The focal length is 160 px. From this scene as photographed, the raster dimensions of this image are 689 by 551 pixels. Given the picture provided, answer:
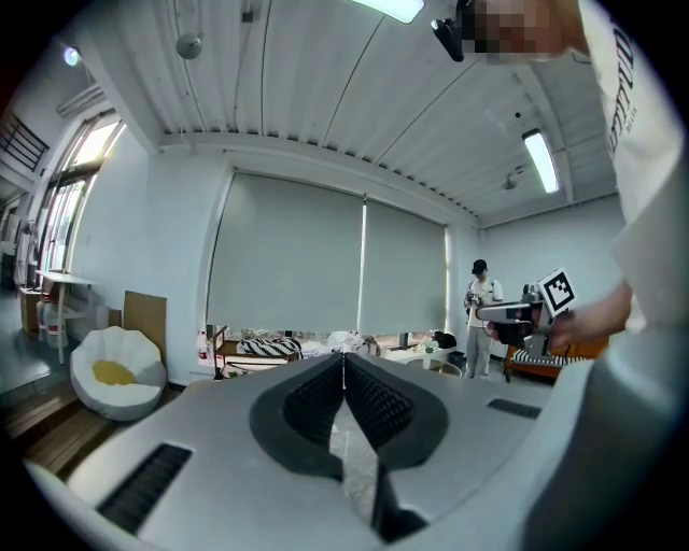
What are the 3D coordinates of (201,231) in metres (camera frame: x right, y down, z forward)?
(-1.398, -0.436, 1.272)

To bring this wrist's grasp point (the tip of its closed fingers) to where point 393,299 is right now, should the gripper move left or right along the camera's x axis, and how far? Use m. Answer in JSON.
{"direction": "right", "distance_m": 0.676}

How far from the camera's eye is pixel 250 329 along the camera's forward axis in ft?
5.68

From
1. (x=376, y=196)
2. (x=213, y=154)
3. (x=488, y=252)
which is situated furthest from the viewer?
(x=488, y=252)

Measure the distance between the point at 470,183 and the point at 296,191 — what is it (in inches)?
100.59

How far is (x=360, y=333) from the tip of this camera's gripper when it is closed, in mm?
1998

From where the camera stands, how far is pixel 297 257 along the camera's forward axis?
179.0cm

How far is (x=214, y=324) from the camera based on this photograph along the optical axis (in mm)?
1431

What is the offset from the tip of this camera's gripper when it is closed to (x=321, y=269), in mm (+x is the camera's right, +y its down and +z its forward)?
(-273, -129, 1765)

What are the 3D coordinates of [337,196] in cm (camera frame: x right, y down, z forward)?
(-8.7, -104.8, 200.7)

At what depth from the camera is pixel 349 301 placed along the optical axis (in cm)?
196.9

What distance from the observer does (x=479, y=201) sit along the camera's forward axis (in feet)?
7.53

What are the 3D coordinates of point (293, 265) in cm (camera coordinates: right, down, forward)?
(-56.6, -12.1, 176.7)

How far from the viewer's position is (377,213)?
2199 mm

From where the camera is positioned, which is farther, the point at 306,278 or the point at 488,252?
the point at 488,252

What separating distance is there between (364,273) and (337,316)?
2.091 ft

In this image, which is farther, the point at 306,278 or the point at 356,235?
the point at 356,235

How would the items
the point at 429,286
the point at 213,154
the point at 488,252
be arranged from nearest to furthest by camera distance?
the point at 213,154, the point at 429,286, the point at 488,252

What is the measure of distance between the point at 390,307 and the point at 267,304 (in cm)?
155.1

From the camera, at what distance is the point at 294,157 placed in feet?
5.31

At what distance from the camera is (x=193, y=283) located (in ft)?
4.01

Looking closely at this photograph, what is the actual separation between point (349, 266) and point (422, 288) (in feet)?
4.18

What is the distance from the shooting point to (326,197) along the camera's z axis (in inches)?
77.04

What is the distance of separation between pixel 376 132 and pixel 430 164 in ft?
2.82

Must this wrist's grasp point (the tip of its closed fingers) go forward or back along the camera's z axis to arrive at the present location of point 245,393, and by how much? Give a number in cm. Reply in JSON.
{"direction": "back", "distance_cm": 5.2}

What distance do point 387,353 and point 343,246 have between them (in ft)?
5.14

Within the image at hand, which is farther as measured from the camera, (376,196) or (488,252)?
(488,252)
